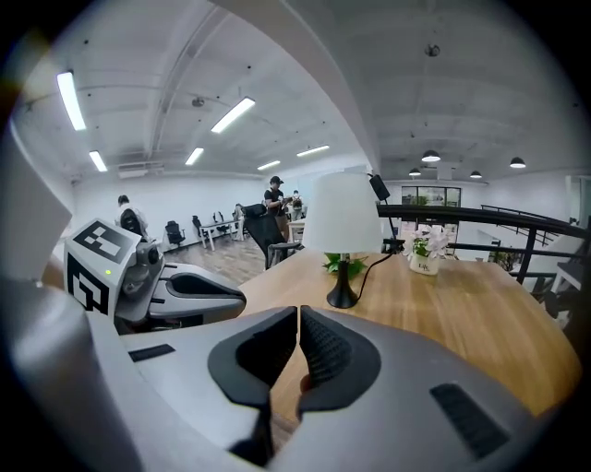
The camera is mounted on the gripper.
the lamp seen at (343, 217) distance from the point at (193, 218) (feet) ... 21.4
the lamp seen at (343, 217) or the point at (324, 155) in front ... lamp seen at (343, 217)
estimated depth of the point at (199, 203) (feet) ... 17.0
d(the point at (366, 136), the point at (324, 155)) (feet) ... 11.9
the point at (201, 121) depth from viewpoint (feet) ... 9.0
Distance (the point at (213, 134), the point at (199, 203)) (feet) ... 9.6
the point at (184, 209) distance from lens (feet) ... 15.5
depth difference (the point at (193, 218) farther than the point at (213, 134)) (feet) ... 4.5
